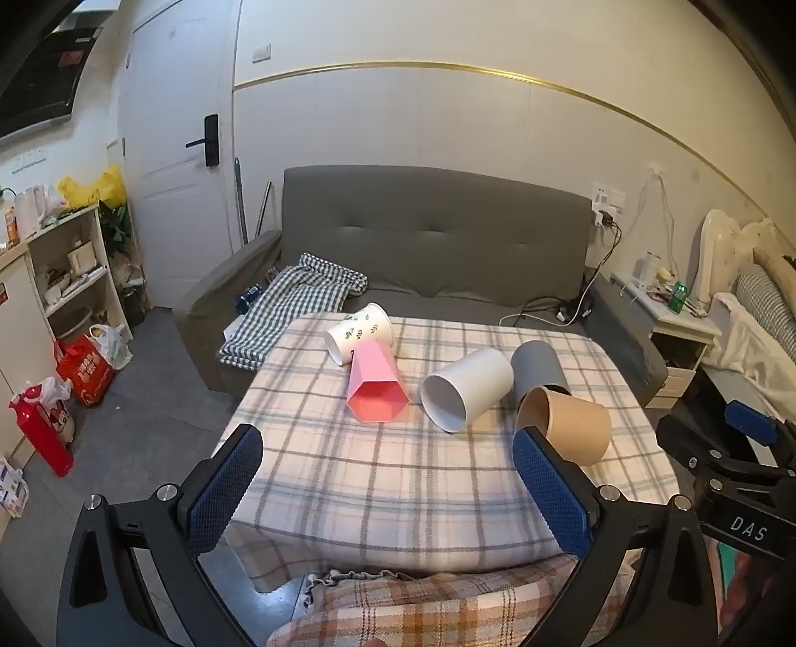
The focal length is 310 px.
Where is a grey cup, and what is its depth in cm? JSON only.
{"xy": [538, 366], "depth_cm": 34.1}
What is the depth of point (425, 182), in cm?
93.5
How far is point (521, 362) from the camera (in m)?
0.369
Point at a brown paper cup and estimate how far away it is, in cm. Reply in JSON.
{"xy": [571, 423], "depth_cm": 24.9}
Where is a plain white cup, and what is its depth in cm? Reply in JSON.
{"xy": [467, 387], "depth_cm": 30.9}
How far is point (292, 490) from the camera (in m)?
0.265
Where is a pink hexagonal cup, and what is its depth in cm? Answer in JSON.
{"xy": [376, 380], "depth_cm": 31.7}
